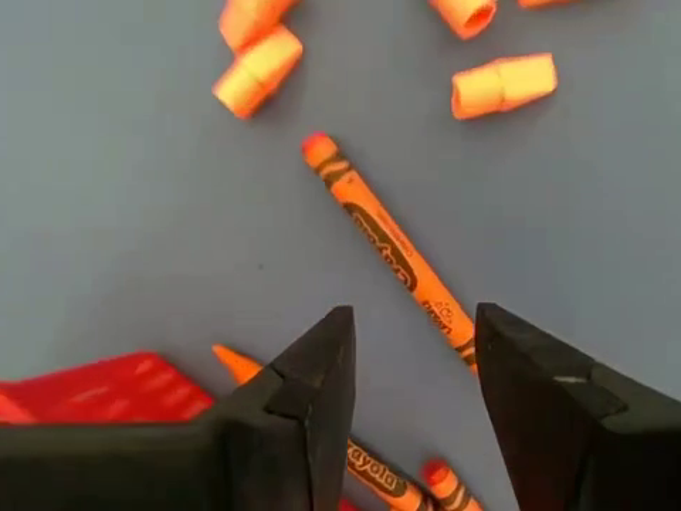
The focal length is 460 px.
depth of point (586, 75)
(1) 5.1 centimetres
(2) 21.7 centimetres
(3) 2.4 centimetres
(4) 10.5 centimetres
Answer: (4) 10.5 centimetres
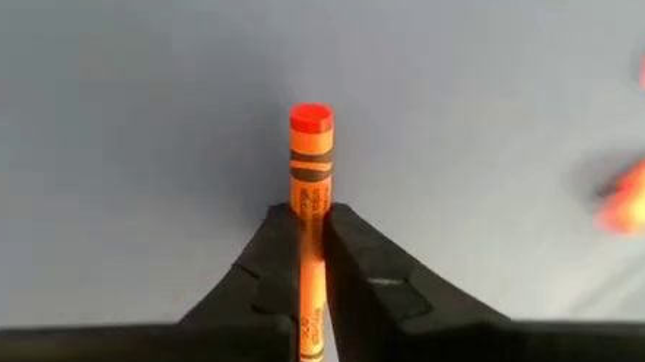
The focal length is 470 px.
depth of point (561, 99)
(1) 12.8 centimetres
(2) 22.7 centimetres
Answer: (1) 12.8 centimetres
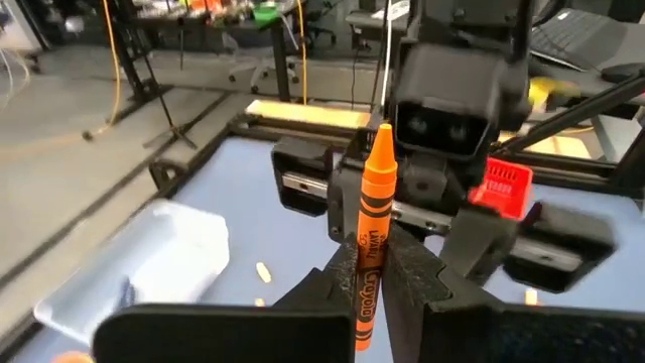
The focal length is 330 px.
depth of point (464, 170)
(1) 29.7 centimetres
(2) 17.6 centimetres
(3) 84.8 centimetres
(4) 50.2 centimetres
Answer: (2) 17.6 centimetres
